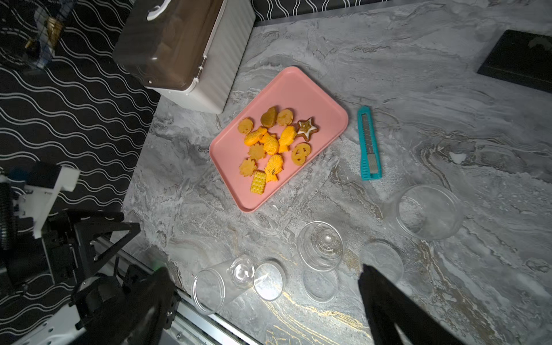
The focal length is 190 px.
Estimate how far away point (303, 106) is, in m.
0.45
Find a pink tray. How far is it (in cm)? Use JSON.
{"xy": [292, 91], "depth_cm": 47.3}
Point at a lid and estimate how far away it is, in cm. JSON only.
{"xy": [162, 44], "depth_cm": 36.8}
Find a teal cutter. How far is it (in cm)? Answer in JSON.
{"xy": [371, 167], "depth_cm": 35.6}
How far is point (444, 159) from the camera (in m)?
0.33
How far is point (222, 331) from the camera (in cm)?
40.5
